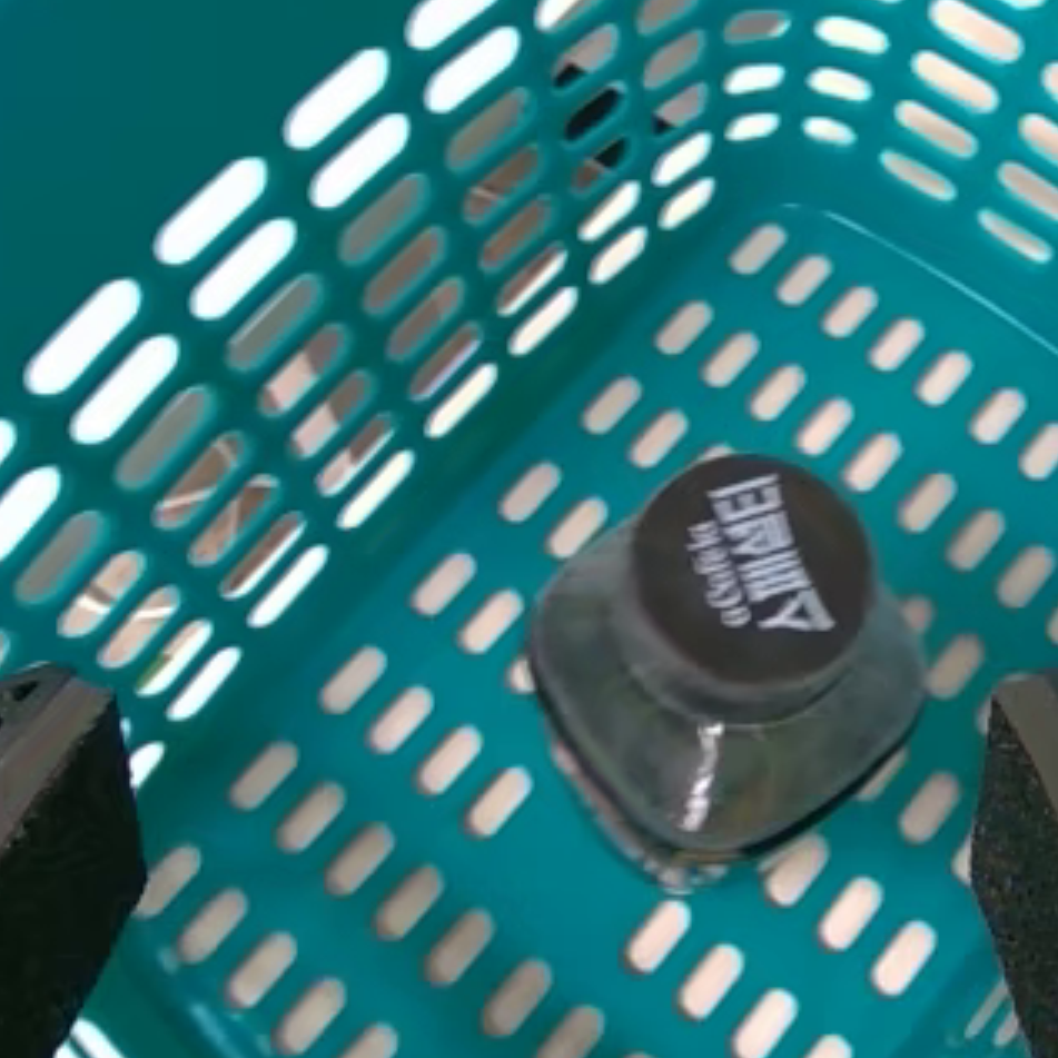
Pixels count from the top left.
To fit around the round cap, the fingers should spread 1.5 inches.
